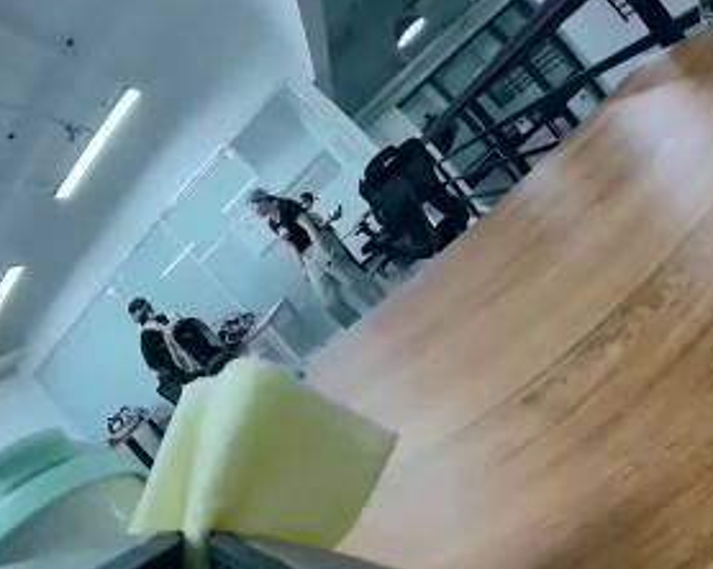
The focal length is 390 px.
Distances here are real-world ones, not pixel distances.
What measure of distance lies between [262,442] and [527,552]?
6.62 inches

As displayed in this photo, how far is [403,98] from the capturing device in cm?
626.1

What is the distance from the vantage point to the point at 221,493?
0.313 feet

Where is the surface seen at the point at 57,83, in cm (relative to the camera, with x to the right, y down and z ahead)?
(-251.7, -200.9, 269.4)

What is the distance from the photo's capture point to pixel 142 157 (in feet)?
12.319

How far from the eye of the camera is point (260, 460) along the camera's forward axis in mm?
103

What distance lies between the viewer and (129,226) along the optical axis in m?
3.873

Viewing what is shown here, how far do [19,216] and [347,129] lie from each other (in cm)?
377.7

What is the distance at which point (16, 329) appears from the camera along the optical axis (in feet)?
12.819

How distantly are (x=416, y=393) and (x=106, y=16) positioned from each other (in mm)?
3961

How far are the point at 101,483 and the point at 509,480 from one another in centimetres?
23.4

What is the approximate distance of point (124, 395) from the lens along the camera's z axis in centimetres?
408.7

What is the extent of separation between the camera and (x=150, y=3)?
2.948 metres

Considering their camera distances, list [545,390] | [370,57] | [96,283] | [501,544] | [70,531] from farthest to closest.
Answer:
[370,57]
[96,283]
[545,390]
[501,544]
[70,531]

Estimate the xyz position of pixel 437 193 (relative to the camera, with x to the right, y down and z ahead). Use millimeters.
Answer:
(531, -583, 2662)

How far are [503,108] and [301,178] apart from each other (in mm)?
4593

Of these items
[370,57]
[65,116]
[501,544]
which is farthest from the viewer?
[370,57]

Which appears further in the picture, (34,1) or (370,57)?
(370,57)

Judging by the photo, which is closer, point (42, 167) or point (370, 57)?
point (42, 167)

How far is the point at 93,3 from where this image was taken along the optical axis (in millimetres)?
2426

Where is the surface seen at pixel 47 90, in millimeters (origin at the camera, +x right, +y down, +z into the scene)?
(-2603, -1936, 2648)

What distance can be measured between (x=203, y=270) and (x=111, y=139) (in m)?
1.838

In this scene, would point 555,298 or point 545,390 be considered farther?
point 555,298
